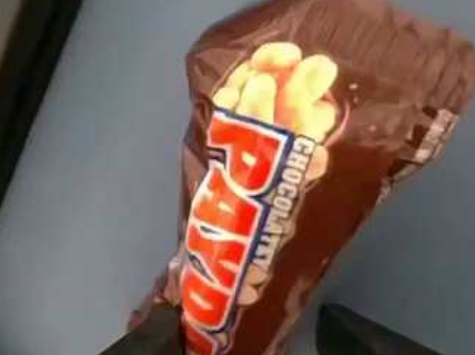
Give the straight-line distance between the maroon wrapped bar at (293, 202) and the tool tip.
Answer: ~0.048 m
